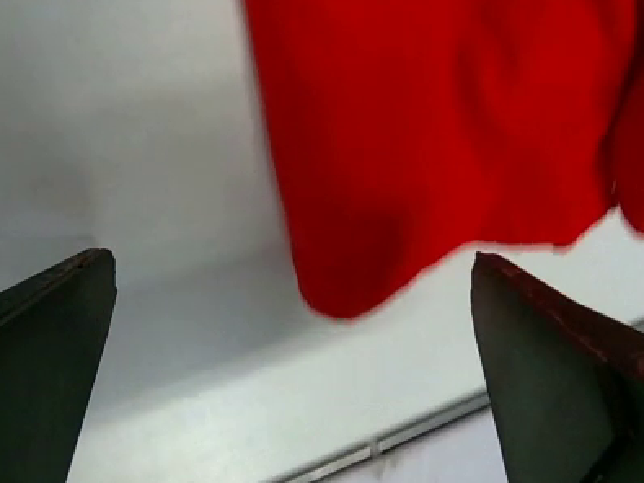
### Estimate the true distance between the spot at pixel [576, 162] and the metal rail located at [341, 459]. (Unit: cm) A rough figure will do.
I'd say 15 cm.

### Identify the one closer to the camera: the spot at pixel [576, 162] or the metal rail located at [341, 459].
That would be the spot at pixel [576, 162].

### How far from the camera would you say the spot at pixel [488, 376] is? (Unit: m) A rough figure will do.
0.14 m or so.

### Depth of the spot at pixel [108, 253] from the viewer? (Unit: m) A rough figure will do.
Roughly 0.15 m from the viewpoint.

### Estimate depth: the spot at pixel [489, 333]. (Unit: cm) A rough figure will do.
It's 13 cm away.

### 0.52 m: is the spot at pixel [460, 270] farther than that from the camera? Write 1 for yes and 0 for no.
0

